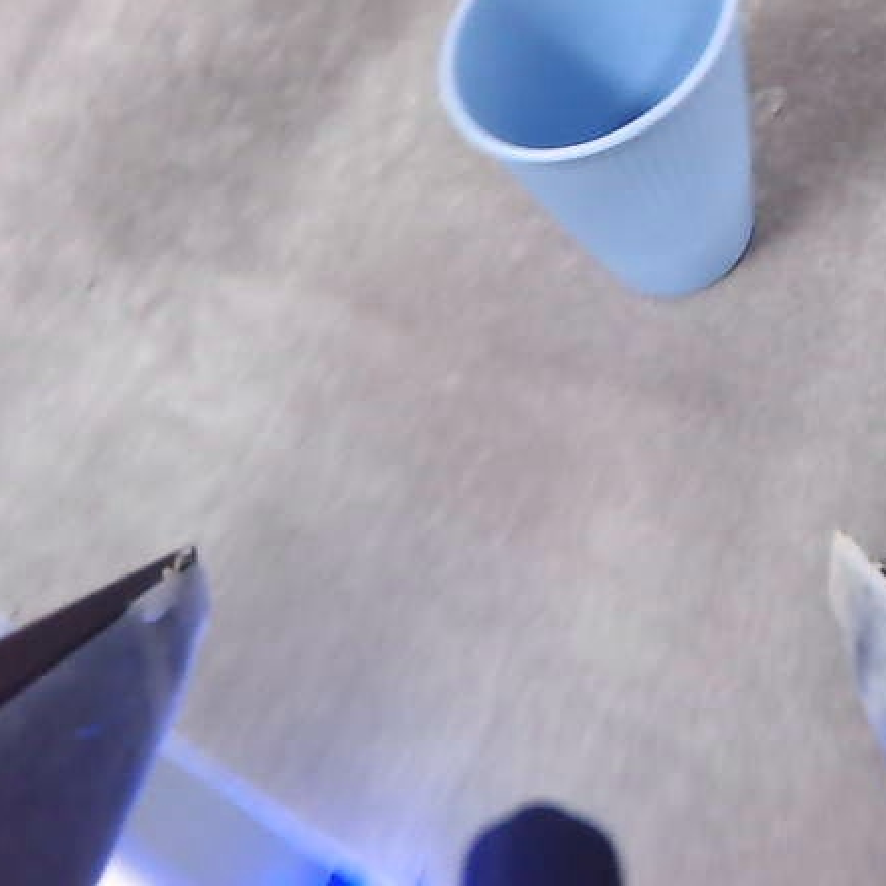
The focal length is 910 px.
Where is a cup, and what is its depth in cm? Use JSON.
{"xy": [595, 47], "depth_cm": 29.0}
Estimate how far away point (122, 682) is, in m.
0.103
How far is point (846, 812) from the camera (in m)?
0.246
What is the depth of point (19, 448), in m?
0.417
